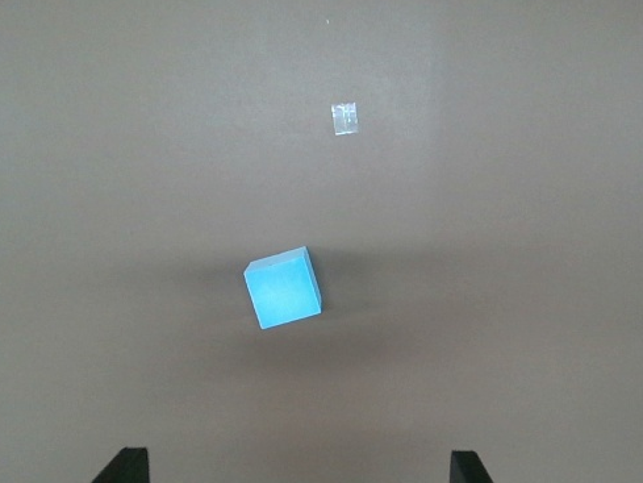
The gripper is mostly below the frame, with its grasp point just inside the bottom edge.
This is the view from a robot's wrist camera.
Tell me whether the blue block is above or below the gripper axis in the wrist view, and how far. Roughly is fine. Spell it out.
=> nineteen millimetres up
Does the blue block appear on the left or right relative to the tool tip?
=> left
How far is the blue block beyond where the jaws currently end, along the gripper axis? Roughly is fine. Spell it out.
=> three hundred twenty-nine millimetres
